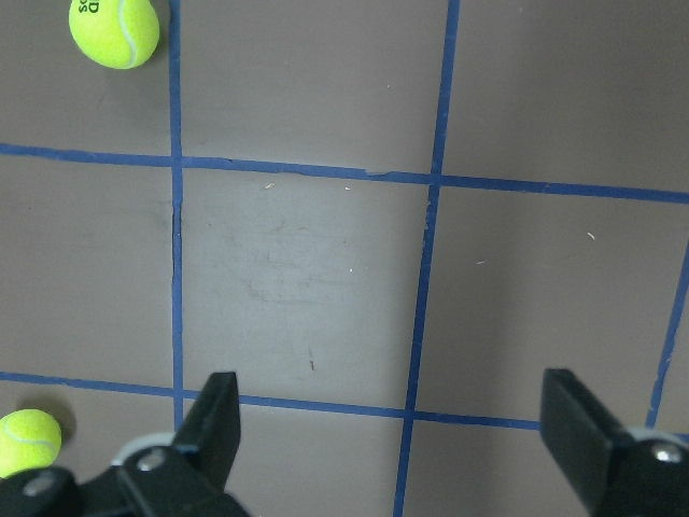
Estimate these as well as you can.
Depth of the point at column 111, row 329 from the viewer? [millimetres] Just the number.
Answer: 505
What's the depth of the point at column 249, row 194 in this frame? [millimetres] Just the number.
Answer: 467
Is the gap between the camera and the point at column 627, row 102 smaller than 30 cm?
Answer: no
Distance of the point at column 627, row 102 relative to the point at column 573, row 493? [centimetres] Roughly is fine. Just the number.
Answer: 39
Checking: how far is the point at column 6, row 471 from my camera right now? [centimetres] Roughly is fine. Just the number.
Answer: 47
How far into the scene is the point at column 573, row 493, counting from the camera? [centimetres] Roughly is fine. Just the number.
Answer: 52
